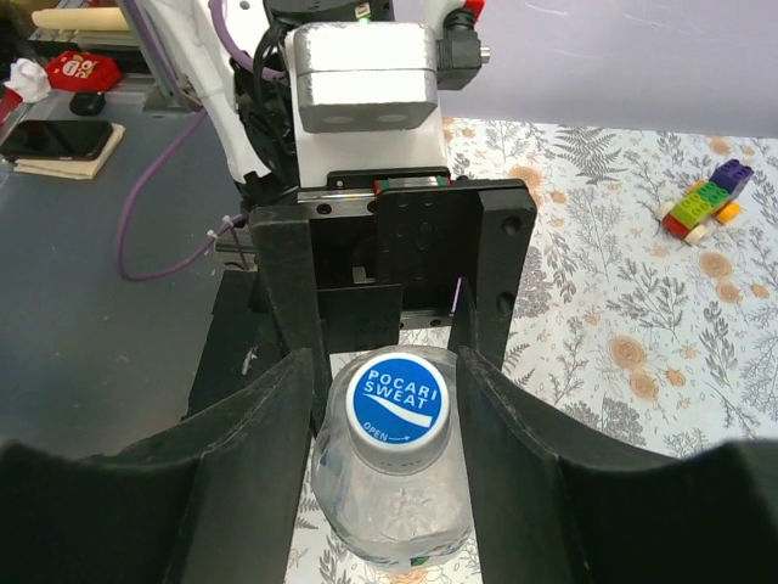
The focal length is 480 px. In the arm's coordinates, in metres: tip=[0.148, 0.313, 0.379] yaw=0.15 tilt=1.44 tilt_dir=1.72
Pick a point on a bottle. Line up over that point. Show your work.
Bottle: pixel (387, 462)
Where the gripper would land: (391, 522)
Error right in the picture: about 0.000 m
Error up in the picture: about -0.031 m (measured parallel to the ground, though from here the point appears above the landing spot)
Picture right, in the arm's axes = (cos(yaw), sin(yaw)) = (cos(0.15), sin(0.15)) = (0.989, 0.149)
Picture up, in the arm's axes = (-sin(yaw), cos(yaw)) = (-0.149, 0.989)
Move = error right * picture right + error up * picture up = 0.000 * (0.989, 0.149) + (-0.031) * (-0.149, 0.989) = (0.005, -0.031) m
Goal = tip + move = (0.148, 0.313) + (0.005, -0.031) = (0.153, 0.282) m
Length of the move = sqrt(0.005^2 + (-0.031)^2) = 0.031 m
Lined up to begin with (within 0.02 m)? 0.031 >= 0.02, so no
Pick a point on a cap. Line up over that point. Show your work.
Cap: pixel (398, 402)
Where the gripper would land: (391, 522)
Error right in the picture: about 0.003 m
Error up in the picture: about -0.018 m (measured parallel to the ground, though from here the point appears above the landing spot)
Picture right, in the arm's axes = (cos(yaw), sin(yaw)) = (cos(0.15), sin(0.15)) = (0.989, 0.149)
Picture up, in the arm's axes = (-sin(yaw), cos(yaw)) = (-0.149, 0.989)
Move = error right * picture right + error up * picture up = 0.003 * (0.989, 0.149) + (-0.018) * (-0.149, 0.989) = (0.006, -0.017) m
Goal = tip + move = (0.148, 0.313) + (0.006, -0.017) = (0.154, 0.296) m
Length of the move = sqrt(0.006^2 + (-0.017)^2) = 0.018 m
Lined up to begin with (within 0.02 m)? 0.018 < 0.02, so yes
